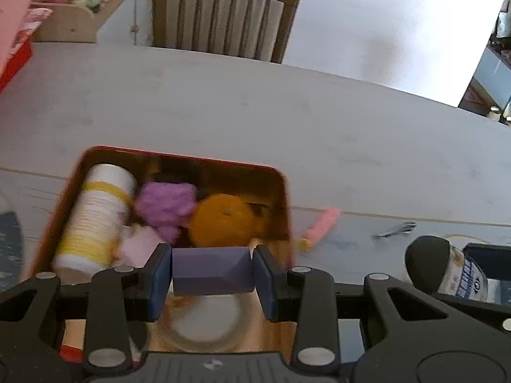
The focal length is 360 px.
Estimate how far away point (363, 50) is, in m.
1.169
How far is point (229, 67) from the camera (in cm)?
55.6
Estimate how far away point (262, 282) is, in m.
0.115
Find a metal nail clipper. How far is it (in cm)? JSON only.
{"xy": [395, 230], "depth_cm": 35.4}
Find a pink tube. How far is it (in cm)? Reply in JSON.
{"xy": [321, 229], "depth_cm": 33.2}
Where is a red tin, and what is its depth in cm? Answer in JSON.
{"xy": [280, 184], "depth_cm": 30.9}
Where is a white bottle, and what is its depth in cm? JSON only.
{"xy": [97, 217], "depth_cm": 26.9}
